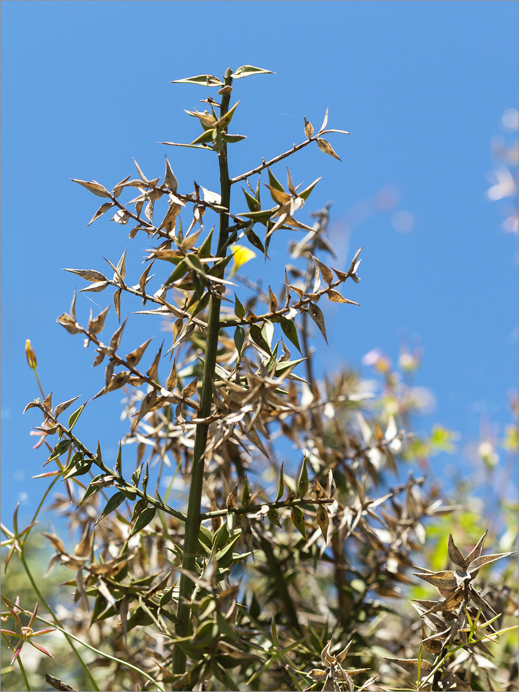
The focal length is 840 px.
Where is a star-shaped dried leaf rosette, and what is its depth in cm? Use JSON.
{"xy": [455, 596], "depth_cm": 41.2}
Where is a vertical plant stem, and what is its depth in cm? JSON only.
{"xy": [202, 412], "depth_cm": 42.2}
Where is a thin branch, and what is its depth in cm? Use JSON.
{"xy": [108, 470], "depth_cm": 41.7}
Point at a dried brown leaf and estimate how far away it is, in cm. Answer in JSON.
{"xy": [411, 665], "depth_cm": 44.4}
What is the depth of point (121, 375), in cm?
39.6
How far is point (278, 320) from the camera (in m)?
0.420
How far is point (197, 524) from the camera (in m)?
0.417
